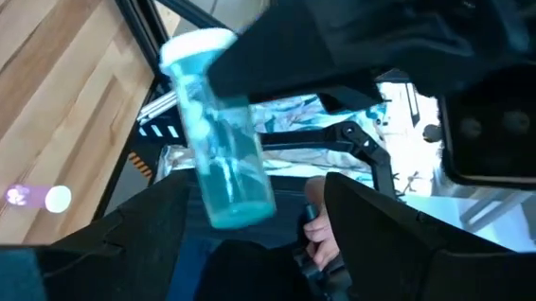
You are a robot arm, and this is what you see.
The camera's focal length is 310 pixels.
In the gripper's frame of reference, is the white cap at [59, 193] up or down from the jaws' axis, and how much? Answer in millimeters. down 108 mm
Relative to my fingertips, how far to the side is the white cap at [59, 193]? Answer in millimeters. left 189 mm
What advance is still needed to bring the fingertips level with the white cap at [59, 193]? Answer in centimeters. approximately 17.2 cm
